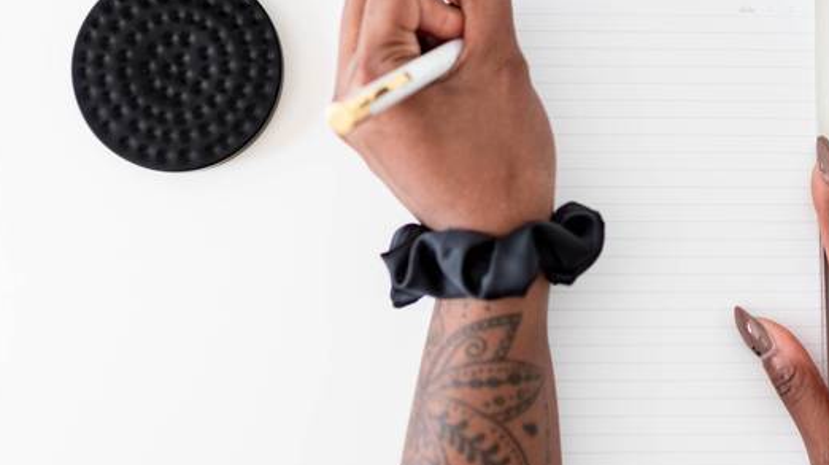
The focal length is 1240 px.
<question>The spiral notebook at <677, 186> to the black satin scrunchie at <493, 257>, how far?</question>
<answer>Roughly 100 mm</answer>
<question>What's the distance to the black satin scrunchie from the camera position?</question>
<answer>Roughly 447 mm</answer>
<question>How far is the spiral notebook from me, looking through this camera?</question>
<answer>Roughly 507 mm</answer>
